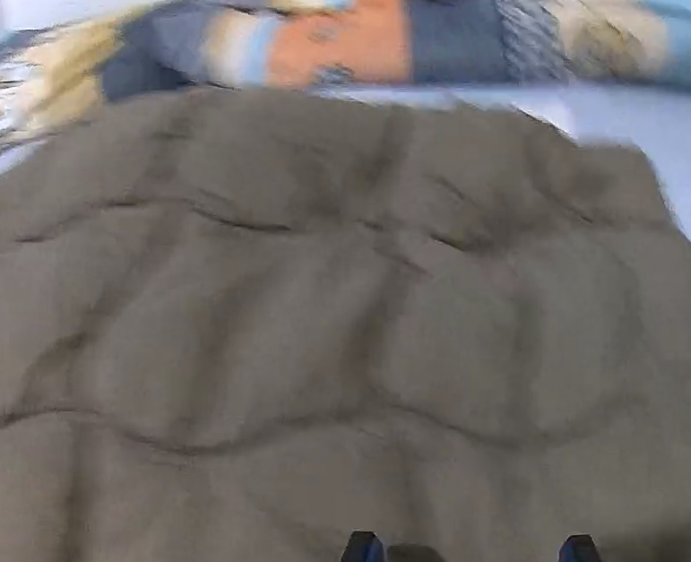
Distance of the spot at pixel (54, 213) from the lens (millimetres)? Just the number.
221
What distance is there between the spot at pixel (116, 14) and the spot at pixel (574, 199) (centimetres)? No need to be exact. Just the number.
97
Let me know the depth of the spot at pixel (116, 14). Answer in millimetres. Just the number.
876
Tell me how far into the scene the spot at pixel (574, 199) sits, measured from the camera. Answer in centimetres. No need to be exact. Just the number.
22
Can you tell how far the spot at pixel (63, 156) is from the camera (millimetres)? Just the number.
251
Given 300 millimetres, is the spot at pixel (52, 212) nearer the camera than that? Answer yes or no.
yes
